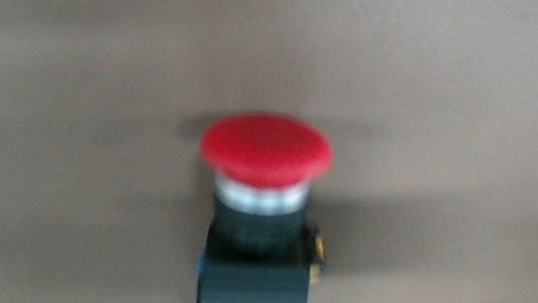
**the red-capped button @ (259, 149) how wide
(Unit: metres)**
0.038 metres

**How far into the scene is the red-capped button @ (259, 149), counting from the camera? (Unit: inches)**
6.3 inches

